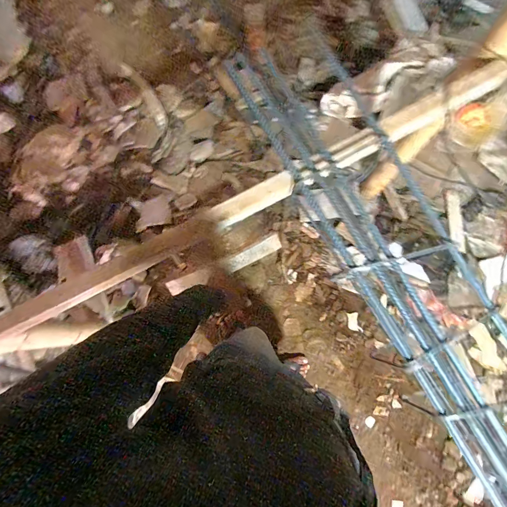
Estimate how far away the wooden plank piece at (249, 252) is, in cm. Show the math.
Opposite edges: (224, 268), (280, 239)
Physical size ≈ 19.7 cm
Apparent size = √((280 − 224)² + (268 − 239)²) = 63 px
Focal length ≈ 330 px
Depth = focal length × physical size / apparent size = 330 × 19.7 / 63 = 103.2 cm
